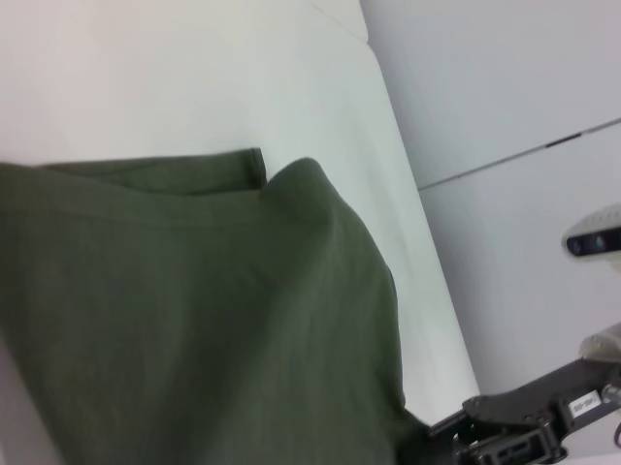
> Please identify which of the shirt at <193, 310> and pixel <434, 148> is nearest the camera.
the shirt at <193, 310>
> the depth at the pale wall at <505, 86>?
724 millimetres
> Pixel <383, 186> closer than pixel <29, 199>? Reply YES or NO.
NO
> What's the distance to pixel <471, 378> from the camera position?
718 millimetres
